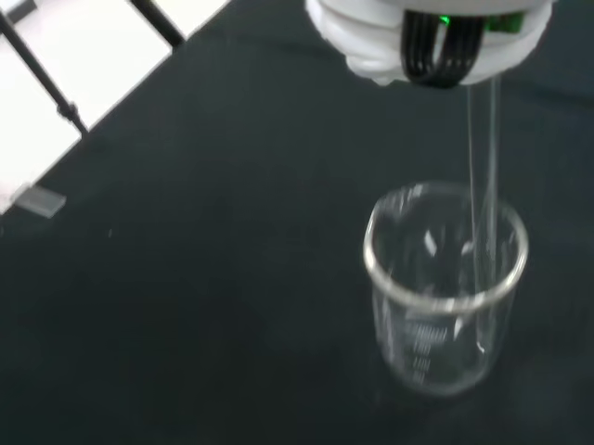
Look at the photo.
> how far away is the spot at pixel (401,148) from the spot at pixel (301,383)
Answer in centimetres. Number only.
19.4
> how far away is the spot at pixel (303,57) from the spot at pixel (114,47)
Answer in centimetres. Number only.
169.0
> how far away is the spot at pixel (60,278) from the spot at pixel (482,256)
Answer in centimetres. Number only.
27.9
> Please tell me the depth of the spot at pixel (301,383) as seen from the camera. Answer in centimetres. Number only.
31.6
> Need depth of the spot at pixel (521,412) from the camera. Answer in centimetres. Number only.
28.8
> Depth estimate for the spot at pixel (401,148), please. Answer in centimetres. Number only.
42.1
